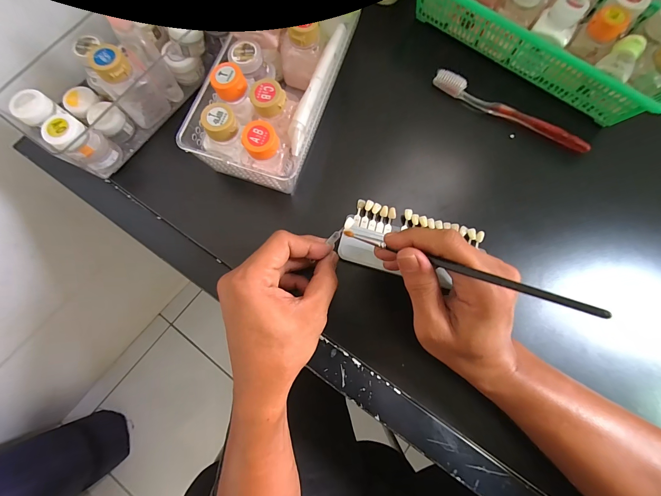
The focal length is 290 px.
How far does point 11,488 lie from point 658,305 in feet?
4.246

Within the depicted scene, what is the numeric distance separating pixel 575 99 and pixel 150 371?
119.0 cm

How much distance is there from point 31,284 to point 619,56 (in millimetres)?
872

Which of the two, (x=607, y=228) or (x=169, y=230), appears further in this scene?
(x=607, y=228)

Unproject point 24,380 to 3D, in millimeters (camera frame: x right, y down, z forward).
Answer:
(-667, 289, 642)

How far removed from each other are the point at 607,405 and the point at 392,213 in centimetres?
23.7

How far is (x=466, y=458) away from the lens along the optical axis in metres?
0.262

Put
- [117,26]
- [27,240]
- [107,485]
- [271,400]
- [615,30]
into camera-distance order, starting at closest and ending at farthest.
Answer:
[271,400]
[117,26]
[615,30]
[27,240]
[107,485]

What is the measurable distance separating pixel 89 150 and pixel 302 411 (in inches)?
15.40

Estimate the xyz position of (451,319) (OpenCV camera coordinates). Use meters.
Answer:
(0.091, 0.053, 0.220)

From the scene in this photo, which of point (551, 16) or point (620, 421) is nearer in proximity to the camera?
point (620, 421)

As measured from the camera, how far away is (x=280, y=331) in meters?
0.221

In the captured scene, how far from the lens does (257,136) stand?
251mm

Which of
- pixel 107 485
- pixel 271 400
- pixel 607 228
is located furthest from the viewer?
pixel 107 485

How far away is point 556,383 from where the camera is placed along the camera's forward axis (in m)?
0.238

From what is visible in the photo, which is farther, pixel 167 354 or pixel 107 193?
pixel 167 354

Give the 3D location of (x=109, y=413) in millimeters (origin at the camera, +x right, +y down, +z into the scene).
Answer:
(-647, 486, 866)

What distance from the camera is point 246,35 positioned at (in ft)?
0.925

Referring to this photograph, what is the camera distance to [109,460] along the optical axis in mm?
825

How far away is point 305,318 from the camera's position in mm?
229

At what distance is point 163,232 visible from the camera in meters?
0.304

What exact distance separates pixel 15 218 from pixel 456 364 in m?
0.583

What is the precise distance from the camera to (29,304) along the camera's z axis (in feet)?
1.760
